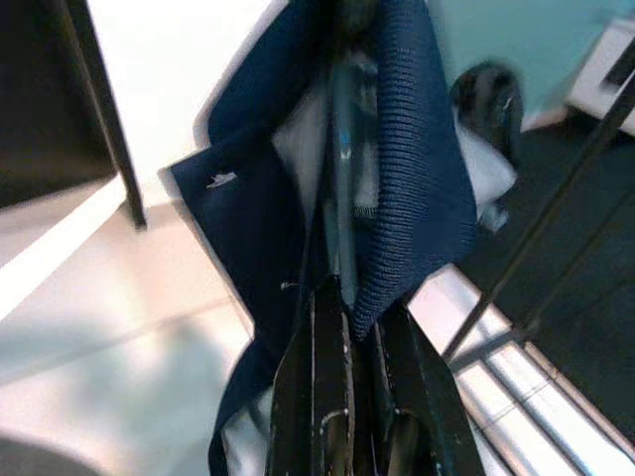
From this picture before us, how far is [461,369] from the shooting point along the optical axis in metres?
0.79

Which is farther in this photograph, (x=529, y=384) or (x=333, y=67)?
(x=529, y=384)

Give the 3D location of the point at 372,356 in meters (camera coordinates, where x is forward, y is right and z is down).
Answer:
(0.072, 0.010, 0.022)

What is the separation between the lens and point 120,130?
3.329ft

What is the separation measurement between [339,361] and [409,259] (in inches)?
0.96

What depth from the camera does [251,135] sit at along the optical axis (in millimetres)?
154

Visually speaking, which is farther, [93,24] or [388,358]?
[93,24]

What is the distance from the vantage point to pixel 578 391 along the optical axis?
891 millimetres

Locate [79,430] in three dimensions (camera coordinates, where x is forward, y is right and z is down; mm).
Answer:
(782, -466, 388)

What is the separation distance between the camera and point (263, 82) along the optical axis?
0.14m

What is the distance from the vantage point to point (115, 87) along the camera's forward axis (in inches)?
36.60

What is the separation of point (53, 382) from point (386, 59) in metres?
1.00

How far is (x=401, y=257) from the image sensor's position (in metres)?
0.08

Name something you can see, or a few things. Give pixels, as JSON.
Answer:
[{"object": "thin hanger", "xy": [341, 199]}]

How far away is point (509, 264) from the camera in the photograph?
1.899 ft

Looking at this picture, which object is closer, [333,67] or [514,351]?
[333,67]

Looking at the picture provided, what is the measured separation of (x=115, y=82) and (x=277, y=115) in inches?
37.58
